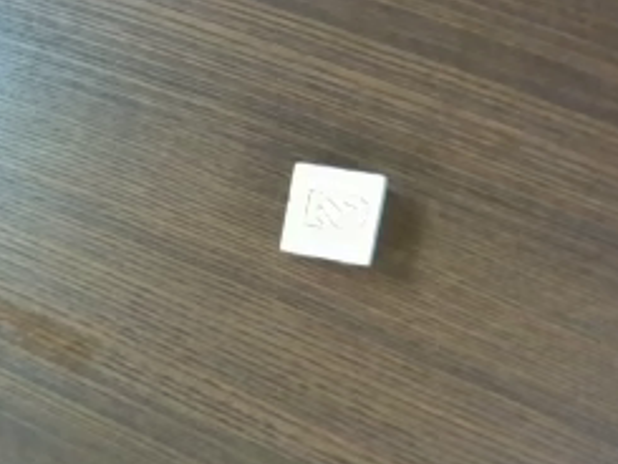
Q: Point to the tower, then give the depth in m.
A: Tower not found.
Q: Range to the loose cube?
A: 0.287 metres.
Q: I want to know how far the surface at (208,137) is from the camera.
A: 0.318 metres.
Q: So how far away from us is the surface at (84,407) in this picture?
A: 0.311 metres.
